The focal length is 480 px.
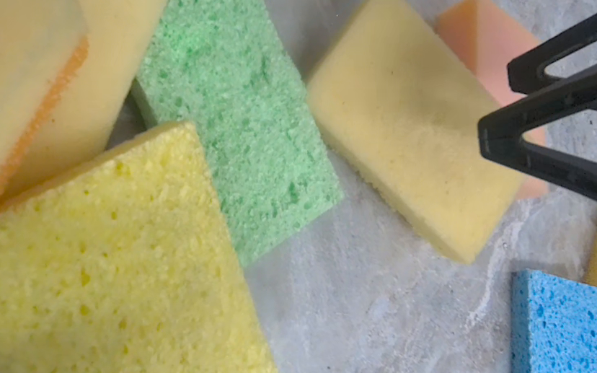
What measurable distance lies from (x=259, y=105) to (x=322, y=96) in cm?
3.5

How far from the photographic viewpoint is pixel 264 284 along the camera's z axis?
20.8cm

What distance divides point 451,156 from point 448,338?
0.095 m

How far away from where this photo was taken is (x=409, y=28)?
0.239m

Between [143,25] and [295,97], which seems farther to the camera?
[295,97]

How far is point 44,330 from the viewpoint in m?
0.122

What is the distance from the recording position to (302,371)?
8.33 inches

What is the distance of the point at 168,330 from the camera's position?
0.146 m

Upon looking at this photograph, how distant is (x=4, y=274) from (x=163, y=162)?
0.165ft

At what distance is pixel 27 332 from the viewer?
0.119 metres

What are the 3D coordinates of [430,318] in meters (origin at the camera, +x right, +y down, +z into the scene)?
(0.069, 0.066, 0.268)

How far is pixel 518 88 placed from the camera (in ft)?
0.841

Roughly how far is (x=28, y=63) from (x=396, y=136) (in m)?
0.168

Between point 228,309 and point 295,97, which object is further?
point 295,97

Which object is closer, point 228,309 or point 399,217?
point 228,309

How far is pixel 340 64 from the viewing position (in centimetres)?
22.3

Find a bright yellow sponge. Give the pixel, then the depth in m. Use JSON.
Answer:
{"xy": [123, 327], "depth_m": 0.136}

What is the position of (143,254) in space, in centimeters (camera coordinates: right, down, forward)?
(-4.6, 1.9, 13.7)
